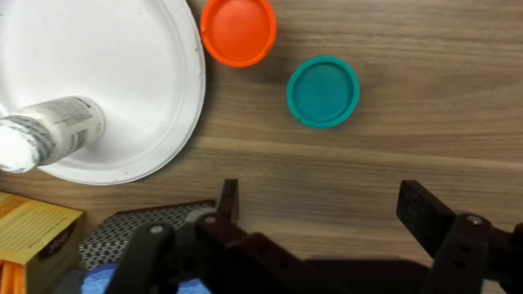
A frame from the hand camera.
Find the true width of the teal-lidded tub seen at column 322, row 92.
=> 0.051 m.
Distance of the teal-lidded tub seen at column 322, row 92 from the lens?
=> 0.215 m.
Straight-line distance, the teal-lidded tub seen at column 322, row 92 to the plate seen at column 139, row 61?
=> 0.163 m.
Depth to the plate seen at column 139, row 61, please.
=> 0.263 m.
